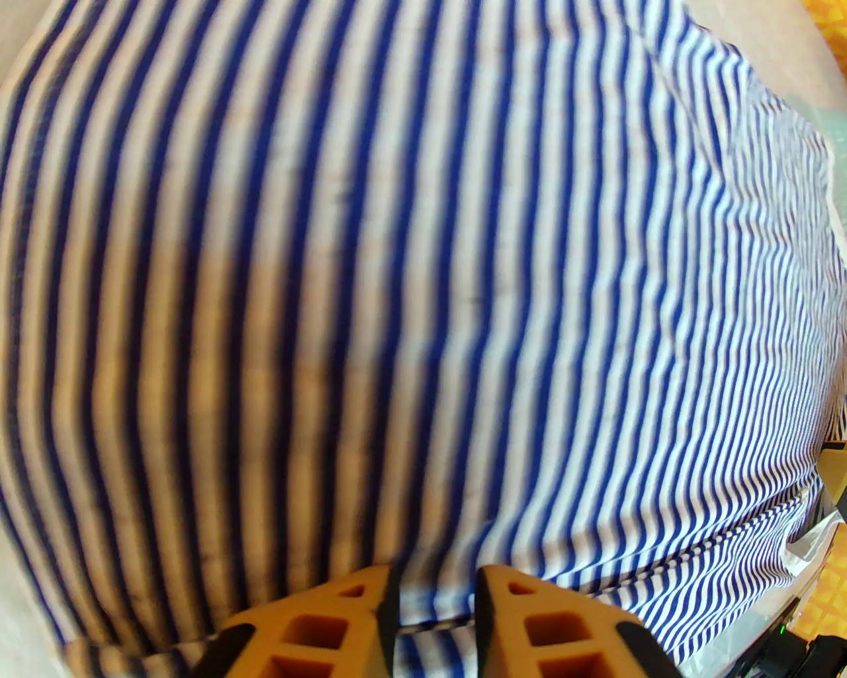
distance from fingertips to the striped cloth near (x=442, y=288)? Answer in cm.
5.9
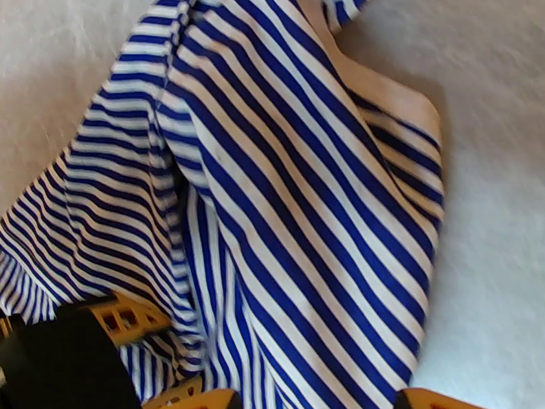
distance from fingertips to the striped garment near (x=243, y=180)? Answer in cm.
8.2
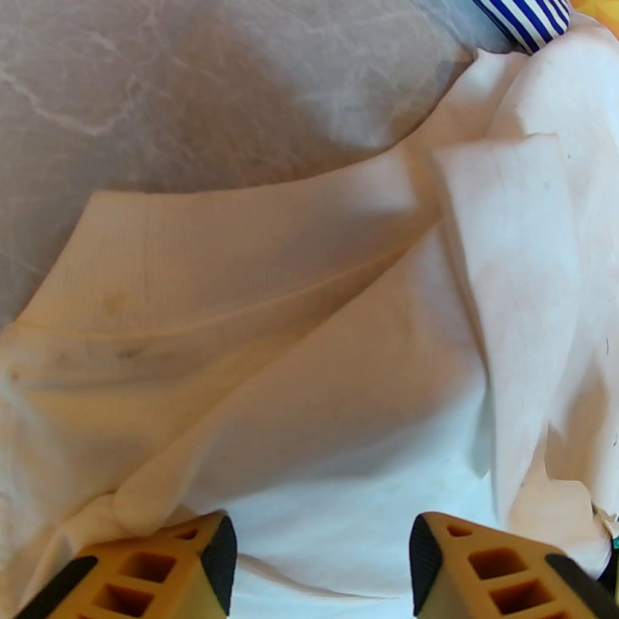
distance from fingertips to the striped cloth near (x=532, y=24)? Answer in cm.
20.4
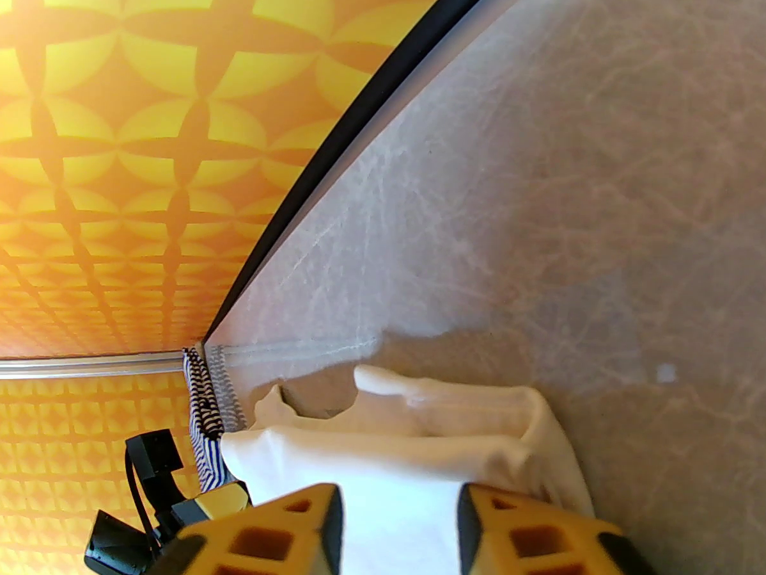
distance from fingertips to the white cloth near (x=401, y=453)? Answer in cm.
1.2
